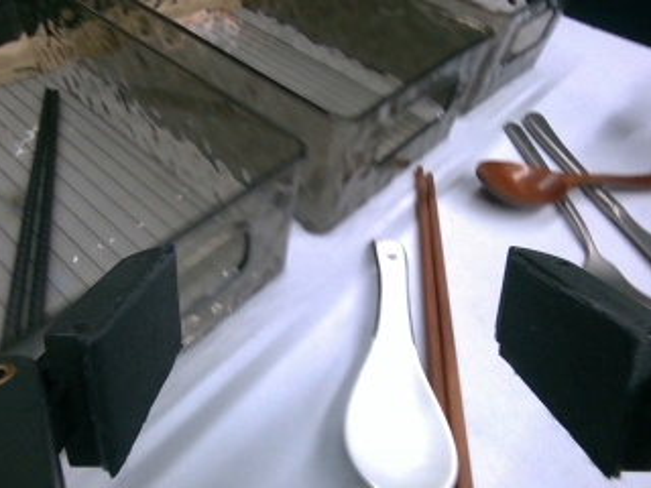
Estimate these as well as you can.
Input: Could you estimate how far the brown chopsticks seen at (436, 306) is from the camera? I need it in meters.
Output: The camera is 0.23 meters from the brown chopsticks seen at (436, 306).
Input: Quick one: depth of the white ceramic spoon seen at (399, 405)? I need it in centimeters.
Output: It's 18 centimeters away.
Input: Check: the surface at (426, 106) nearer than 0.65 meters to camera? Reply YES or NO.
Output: YES
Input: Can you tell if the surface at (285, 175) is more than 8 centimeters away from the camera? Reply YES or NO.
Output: YES
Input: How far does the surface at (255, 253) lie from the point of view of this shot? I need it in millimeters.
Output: That's 186 millimeters.
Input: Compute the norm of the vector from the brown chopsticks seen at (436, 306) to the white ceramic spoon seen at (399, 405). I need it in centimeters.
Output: approx 6 centimeters
